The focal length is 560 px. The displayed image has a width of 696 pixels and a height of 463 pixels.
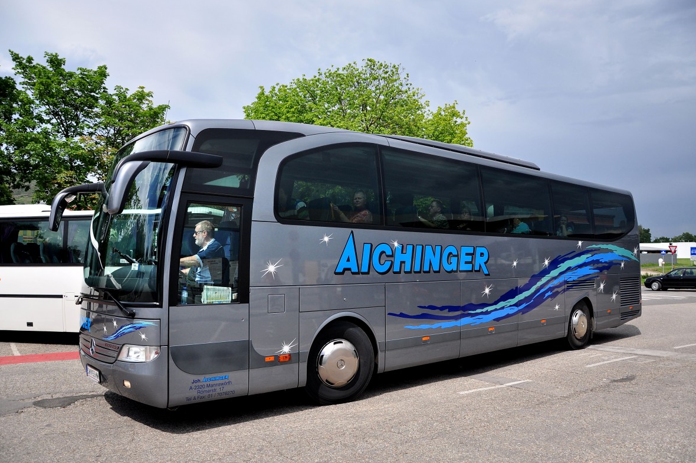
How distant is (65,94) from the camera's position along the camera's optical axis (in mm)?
23066

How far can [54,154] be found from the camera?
22.2 meters

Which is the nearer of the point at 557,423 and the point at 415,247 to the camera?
the point at 557,423

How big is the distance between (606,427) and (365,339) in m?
2.84

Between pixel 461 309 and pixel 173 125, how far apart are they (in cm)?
488

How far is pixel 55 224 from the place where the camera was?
6.96m

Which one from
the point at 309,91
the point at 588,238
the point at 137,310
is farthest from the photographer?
the point at 309,91

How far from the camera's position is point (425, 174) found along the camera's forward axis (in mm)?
8097

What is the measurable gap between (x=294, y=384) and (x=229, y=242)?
179 centimetres

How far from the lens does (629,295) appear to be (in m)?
12.8

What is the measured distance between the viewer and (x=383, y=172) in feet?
24.6

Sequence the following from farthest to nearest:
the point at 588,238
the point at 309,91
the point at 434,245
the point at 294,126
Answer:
1. the point at 309,91
2. the point at 588,238
3. the point at 434,245
4. the point at 294,126

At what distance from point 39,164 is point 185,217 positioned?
66.4 feet

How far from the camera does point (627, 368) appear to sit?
346 inches

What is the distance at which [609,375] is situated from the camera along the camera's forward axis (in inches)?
327

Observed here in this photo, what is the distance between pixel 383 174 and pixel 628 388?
4286 millimetres

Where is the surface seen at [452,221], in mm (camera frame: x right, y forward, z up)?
(1549, 8323, 154)

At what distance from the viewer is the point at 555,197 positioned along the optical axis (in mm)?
10635

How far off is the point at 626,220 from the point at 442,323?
7088 millimetres

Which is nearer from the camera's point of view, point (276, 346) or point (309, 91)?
point (276, 346)

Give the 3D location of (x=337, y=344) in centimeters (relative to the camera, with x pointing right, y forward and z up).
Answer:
(-12, 677, -137)

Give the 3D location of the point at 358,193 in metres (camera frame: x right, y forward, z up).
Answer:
(0.14, 7.11, 0.48)

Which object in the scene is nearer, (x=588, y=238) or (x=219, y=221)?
(x=219, y=221)
